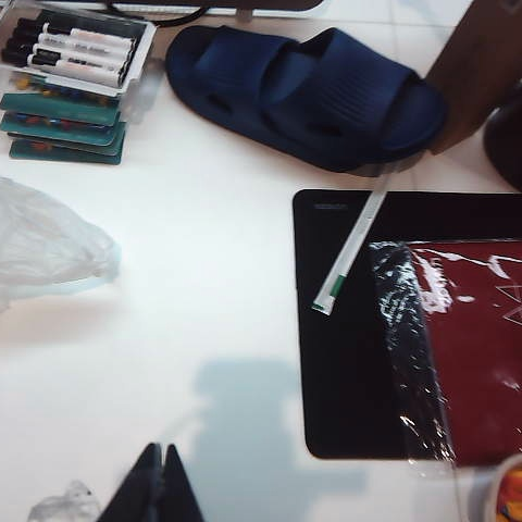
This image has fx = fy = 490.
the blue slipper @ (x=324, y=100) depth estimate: 50.4 centimeters
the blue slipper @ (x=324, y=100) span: 32.5 centimeters
